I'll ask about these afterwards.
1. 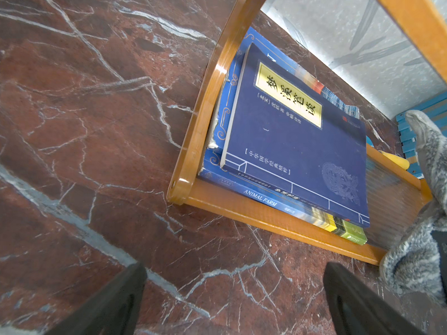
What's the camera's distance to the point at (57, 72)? That's 15.4 cm.
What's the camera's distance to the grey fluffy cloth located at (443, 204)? Maybe 17.3 cm.
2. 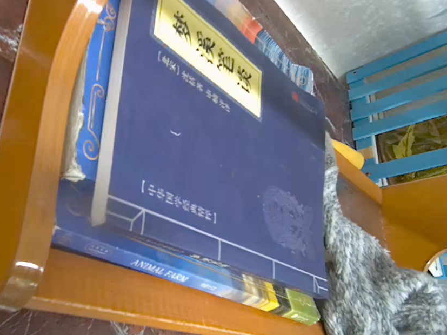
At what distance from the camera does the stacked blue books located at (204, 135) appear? The camera is 18.1 cm from the stacked blue books located at (204, 135).
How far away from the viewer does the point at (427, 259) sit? About 46.0 cm.
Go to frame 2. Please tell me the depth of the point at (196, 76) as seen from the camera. It's roughly 18.5 cm from the lens.
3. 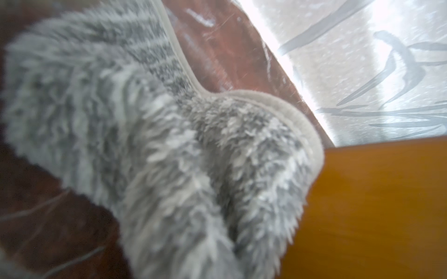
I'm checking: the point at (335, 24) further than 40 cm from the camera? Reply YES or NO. NO.
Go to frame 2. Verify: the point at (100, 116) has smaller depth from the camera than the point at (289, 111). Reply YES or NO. YES.
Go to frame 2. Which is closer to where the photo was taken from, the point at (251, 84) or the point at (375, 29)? The point at (251, 84) is closer.
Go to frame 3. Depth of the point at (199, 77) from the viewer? Its depth is about 13.3 cm.
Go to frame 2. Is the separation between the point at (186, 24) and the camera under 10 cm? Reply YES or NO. NO.
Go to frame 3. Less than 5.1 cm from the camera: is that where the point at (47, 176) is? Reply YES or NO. NO.
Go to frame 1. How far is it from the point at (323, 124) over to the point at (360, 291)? About 17.8 cm.
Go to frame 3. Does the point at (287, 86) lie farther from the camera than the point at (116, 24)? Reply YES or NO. YES.
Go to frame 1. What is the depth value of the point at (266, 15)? The point at (266, 15) sits about 35.9 cm away.
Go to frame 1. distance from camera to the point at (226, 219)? I'd estimate 17.5 cm.
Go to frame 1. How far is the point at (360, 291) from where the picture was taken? Looks like 6.7 cm.
